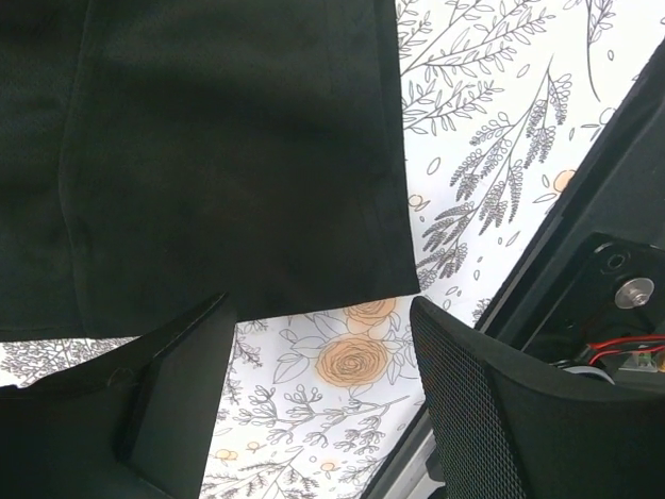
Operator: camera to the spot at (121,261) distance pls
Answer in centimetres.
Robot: approximately 17.7 centimetres
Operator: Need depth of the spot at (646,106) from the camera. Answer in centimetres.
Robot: approximately 17.1 centimetres
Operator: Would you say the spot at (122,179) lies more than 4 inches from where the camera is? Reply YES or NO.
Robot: YES
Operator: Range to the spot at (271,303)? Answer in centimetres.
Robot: approximately 19.8 centimetres
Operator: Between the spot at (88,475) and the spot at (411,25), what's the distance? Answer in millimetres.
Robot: approximately 156 millimetres
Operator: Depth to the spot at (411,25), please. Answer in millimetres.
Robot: approximately 147 millimetres
